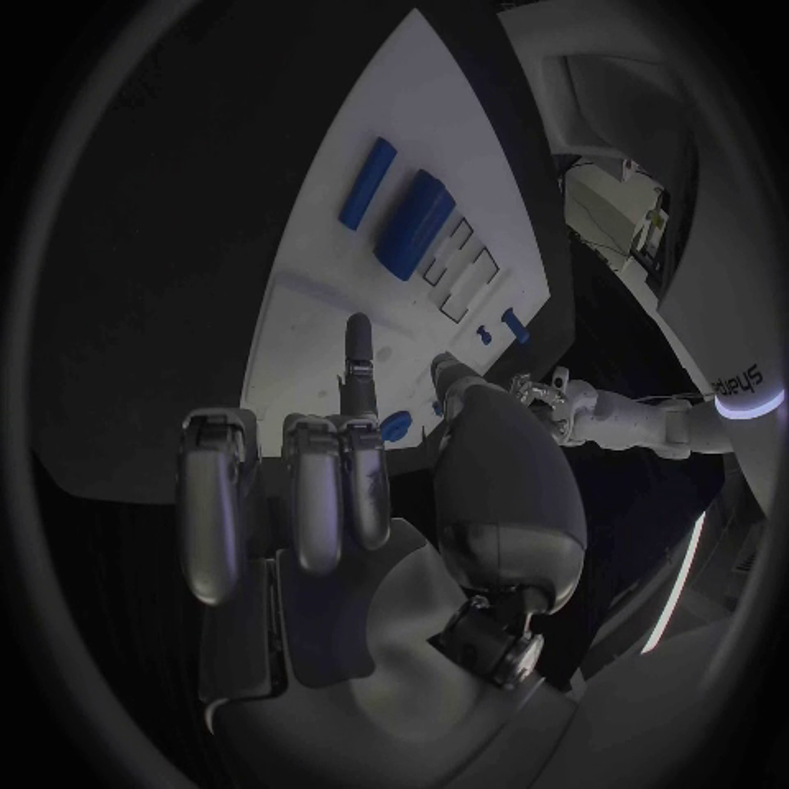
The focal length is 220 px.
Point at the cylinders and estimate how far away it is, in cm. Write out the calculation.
Position in the image: (413, 216)
Opposite edges: (386, 266), (439, 183)
Size in pixels = sqrt((439 - 386)^2 + (266 - 183)^2) = 98 px
True size ≈ 5.9 cm
Distance = focal length * true size / size in pixels = 220 * 5.9 / 98 = 13.2 cm
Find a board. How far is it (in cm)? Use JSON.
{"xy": [354, 278], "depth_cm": 17.0}
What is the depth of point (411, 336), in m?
0.246
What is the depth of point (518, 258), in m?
0.228
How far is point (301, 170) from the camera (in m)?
0.103
